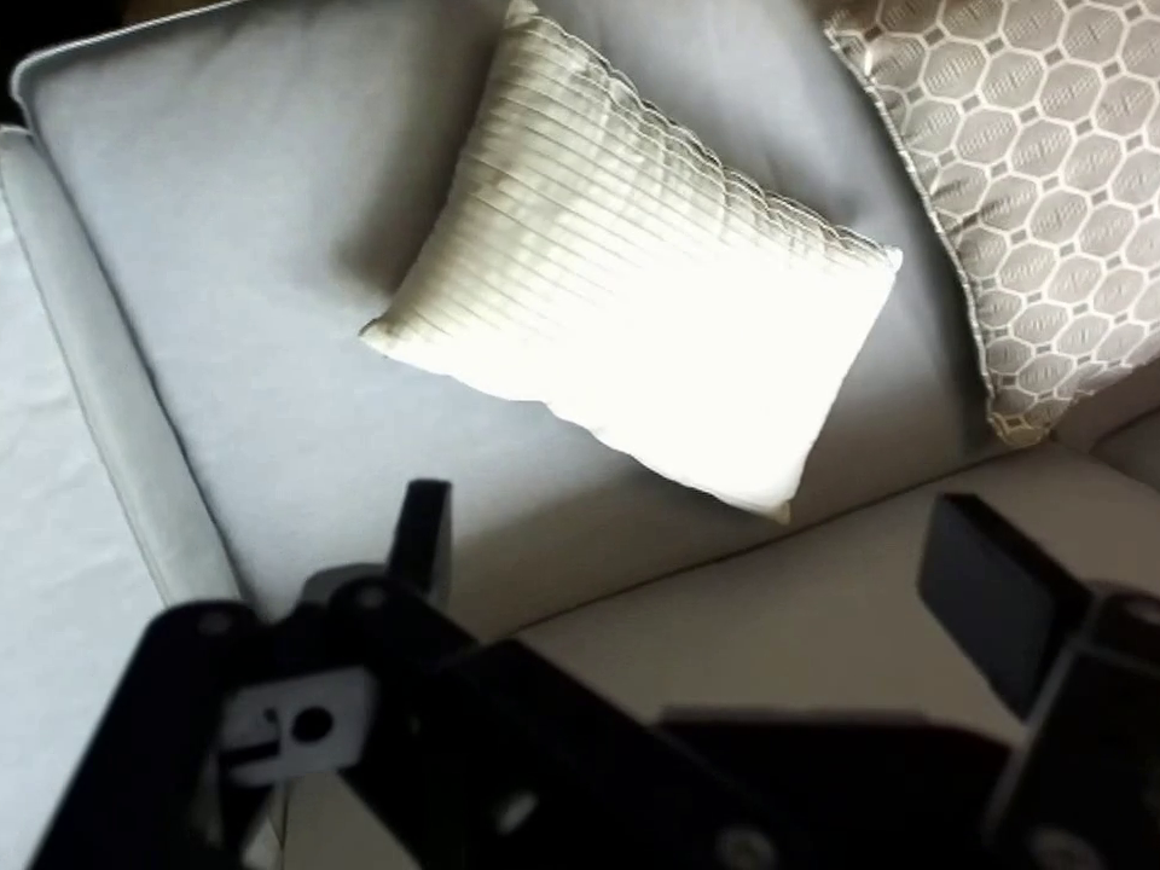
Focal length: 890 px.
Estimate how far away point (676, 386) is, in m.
0.723
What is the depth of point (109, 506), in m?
0.679
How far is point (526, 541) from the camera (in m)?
0.850
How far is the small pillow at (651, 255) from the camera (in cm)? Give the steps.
Physical size: about 24.1 cm
Edge pixels: (575, 422), (701, 146)
Size in the image = sqrt((701 - 575)^2 + (422 - 146)^2) = 303 px
Distance = focal length * physical size / size in the image = 890 * 24.1 / 303 = 70.8 cm
